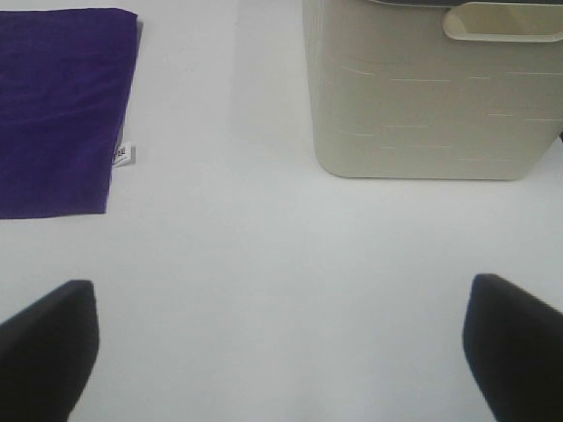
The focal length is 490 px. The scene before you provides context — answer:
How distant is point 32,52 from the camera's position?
533 millimetres

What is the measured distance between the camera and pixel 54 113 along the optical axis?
49.4cm

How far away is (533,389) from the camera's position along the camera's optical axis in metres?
0.096

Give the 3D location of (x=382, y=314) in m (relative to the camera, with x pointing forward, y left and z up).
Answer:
(0.382, -0.077, -0.079)

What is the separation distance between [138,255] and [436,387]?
0.816 ft

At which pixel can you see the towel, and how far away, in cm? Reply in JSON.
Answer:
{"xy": [44, 104], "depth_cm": 50.1}

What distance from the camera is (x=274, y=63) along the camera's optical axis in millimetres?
563

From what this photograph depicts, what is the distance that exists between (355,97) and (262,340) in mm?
196

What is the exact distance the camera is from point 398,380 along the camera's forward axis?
353 mm

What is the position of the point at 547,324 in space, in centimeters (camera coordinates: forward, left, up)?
(9.3, -5.0, -2.1)

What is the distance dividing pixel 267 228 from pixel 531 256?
0.223m

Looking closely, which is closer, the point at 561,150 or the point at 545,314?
the point at 545,314

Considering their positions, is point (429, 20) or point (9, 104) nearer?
point (429, 20)

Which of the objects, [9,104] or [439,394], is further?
[9,104]

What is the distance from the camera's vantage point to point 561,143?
1.617 ft

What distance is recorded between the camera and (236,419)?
1.099 feet

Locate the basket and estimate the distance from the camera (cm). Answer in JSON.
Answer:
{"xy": [434, 87], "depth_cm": 35.7}

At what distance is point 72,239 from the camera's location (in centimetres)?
41.4

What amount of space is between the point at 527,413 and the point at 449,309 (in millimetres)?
301
